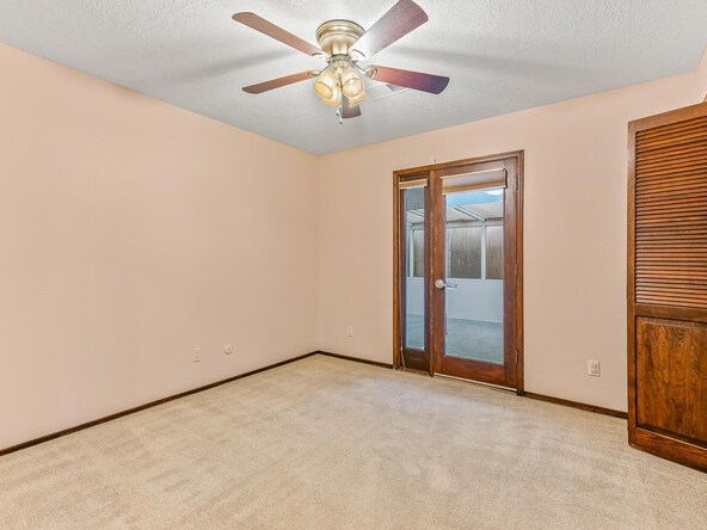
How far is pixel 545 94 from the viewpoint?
2.89 metres

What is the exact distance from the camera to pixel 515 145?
325cm

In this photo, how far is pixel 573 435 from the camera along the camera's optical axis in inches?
97.0

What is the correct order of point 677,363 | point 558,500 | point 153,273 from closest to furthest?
1. point 558,500
2. point 677,363
3. point 153,273

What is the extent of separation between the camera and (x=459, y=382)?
3537 mm

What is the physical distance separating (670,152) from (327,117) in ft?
8.16

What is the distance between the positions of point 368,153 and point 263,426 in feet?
9.85

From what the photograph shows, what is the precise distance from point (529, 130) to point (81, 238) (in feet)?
11.8

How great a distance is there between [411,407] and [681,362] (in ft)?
5.72

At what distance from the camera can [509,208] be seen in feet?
10.8

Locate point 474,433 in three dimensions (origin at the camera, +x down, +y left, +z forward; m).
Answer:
(1.14, -0.82, 2.50)

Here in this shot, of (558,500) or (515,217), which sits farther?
(515,217)

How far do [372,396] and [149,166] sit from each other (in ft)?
8.66

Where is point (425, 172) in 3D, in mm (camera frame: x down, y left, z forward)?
(-945, -738, 3775)

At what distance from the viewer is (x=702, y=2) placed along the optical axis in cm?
184

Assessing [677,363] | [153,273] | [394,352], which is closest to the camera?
[677,363]

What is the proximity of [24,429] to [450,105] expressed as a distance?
3790mm

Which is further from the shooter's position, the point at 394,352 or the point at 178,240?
the point at 394,352

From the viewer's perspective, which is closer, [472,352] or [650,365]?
[650,365]

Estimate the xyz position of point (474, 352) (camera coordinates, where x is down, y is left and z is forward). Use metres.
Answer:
(0.83, -1.15, 3.51)

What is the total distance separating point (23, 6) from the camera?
187 centimetres

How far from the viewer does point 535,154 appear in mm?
3154

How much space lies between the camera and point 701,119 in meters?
2.04
